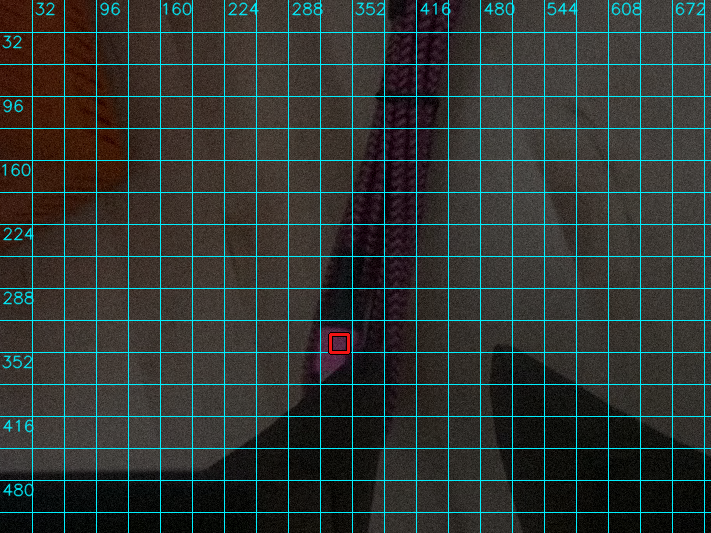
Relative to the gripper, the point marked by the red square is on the left.
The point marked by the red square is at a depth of 11.0cm.
